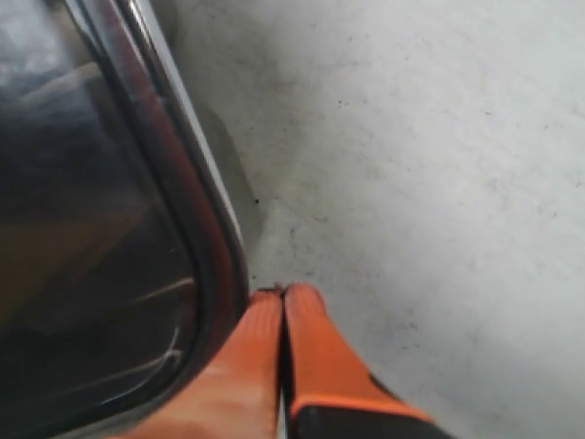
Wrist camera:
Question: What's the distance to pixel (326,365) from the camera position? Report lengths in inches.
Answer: 3.2in

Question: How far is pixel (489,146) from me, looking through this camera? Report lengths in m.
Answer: 0.160m

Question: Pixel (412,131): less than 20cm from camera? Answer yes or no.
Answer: yes

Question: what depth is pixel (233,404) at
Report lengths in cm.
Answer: 7.0cm

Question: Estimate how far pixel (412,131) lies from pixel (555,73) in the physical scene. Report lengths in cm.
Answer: 4.7cm

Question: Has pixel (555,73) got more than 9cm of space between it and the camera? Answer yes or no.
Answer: yes

